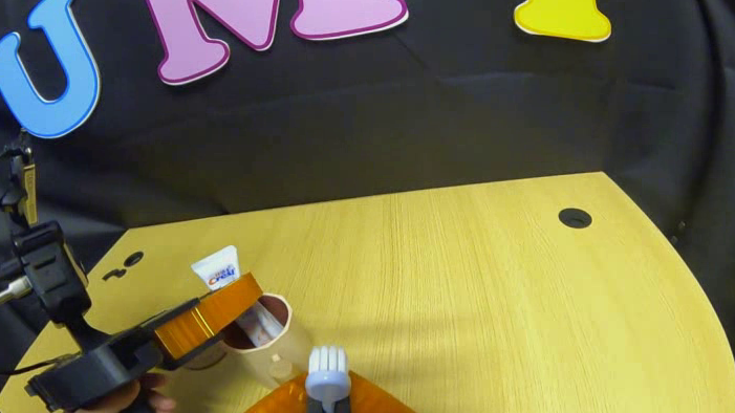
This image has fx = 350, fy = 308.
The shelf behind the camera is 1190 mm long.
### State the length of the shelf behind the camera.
1190 mm

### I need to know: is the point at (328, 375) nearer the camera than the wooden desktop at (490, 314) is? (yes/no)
yes

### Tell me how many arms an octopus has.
Eight arms

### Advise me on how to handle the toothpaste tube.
Grip it gently so that the paste isn't squeezed out.

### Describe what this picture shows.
A black and orange gripper is by a pale cup holding a Crest toothpaste tube on a table, with colourful letters on a dark backdrop behind.

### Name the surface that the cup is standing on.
A light wood-grain table

